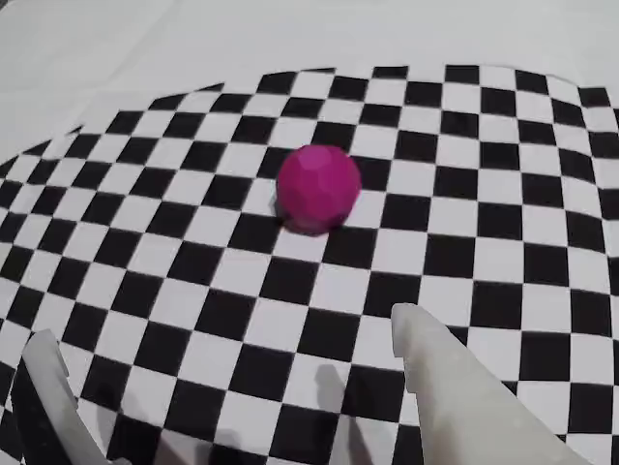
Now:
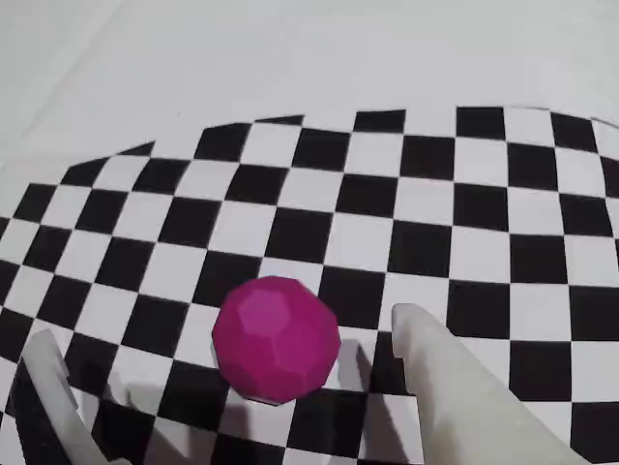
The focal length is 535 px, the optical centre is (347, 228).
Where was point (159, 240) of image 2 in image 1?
[231, 142]
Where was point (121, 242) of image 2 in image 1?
[201, 144]
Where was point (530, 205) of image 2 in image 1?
[495, 125]
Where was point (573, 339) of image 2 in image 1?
[524, 204]
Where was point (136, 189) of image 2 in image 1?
[212, 112]
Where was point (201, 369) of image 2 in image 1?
[262, 217]
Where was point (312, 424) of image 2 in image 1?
[341, 248]
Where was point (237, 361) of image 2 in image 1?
[295, 189]
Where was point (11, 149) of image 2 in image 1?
[97, 90]
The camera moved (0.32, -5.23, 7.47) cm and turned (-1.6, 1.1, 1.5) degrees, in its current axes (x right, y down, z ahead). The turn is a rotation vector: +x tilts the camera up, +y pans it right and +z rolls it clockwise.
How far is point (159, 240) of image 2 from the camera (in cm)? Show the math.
In image 1: (231, 142)
Lens distortion: too large to triangulate
Estimated depth ≈ 17.8 cm
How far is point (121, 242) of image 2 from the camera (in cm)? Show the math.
In image 1: (201, 144)
Lens distortion: too large to triangulate
Estimated depth ≈ 17.8 cm
